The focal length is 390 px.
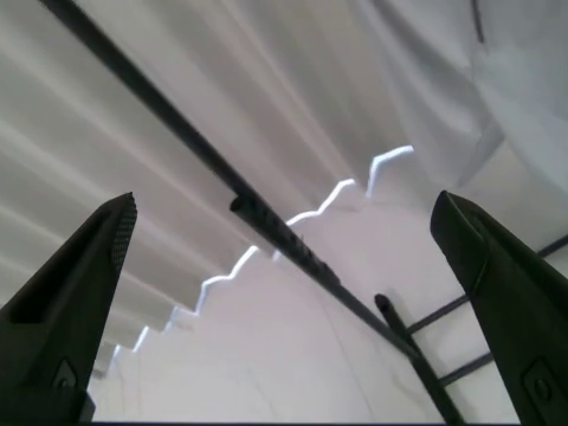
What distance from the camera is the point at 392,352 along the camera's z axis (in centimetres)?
103.7

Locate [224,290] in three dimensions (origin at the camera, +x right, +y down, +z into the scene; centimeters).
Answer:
(-23.4, 30.2, 148.6)

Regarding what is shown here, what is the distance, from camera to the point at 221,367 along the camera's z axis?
129.3cm

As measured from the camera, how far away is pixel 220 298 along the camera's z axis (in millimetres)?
1473

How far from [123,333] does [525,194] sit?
1.453 meters

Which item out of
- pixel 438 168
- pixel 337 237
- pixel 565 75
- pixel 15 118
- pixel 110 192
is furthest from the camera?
pixel 337 237

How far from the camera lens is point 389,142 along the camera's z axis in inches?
52.87

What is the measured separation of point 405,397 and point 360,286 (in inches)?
12.89

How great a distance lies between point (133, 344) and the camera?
1554mm

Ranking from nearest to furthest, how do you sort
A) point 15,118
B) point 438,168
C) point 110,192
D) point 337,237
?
point 438,168 → point 15,118 → point 110,192 → point 337,237

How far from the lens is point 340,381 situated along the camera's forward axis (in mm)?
1071

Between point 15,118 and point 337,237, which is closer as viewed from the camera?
point 15,118

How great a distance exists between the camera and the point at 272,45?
99.5 cm

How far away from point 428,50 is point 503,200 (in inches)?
29.05

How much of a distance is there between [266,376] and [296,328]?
174 mm

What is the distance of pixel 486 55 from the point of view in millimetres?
489

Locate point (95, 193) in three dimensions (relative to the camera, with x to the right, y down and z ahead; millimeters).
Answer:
(-558, -58, 1094)

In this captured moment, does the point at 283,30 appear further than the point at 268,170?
No

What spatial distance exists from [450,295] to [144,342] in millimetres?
1182

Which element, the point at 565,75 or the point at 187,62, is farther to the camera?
the point at 187,62

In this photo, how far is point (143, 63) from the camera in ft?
3.029

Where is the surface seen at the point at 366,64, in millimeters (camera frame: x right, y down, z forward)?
(230, -420, 1107)

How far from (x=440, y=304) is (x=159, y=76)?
36.85 inches
